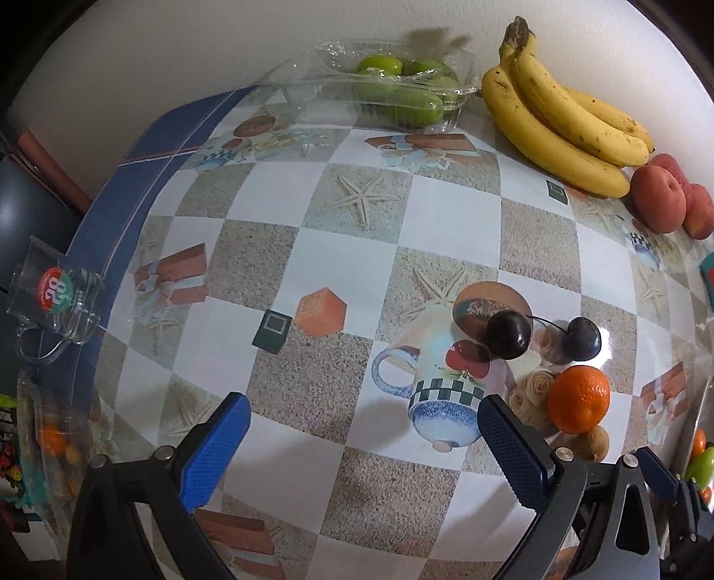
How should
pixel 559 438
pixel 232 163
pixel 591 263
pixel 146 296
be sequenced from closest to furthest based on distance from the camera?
1. pixel 559 438
2. pixel 591 263
3. pixel 146 296
4. pixel 232 163

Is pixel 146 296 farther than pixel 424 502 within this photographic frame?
Yes

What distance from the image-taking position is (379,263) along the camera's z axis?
6.53 inches

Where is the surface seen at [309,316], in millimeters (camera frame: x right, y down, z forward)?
(-31, 1, 162)

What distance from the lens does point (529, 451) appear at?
67 millimetres

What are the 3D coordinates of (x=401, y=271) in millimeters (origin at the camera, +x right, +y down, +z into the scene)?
(24, -25, 163)

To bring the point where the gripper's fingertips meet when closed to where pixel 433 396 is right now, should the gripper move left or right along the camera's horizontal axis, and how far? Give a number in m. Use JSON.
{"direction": "right", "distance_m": 0.040}

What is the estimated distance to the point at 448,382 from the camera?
0.469ft

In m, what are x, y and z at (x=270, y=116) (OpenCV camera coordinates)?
(-0.102, -0.222, 0.236)

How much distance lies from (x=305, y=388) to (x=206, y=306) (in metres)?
0.09

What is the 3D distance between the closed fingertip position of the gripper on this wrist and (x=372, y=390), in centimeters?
1.8

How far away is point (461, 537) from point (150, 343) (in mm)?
256

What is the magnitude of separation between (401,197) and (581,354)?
15.6 centimetres

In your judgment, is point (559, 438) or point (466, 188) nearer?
point (559, 438)

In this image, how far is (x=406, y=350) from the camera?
0.15 metres

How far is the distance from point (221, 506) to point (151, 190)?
0.33m

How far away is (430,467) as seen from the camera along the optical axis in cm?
13.0

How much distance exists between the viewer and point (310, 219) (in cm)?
17.9

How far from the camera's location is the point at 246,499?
131 millimetres

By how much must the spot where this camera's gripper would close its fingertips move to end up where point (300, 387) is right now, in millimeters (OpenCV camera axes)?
(-35, 7, 20)

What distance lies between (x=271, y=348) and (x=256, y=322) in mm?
20

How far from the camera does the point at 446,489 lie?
125 mm

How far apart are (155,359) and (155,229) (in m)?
0.12

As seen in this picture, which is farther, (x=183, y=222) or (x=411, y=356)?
(x=183, y=222)

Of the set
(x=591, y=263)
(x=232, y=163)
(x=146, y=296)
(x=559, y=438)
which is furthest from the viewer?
(x=232, y=163)

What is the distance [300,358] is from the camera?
155 millimetres

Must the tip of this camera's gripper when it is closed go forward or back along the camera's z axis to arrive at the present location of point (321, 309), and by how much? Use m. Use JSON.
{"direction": "forward", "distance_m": 0.032}
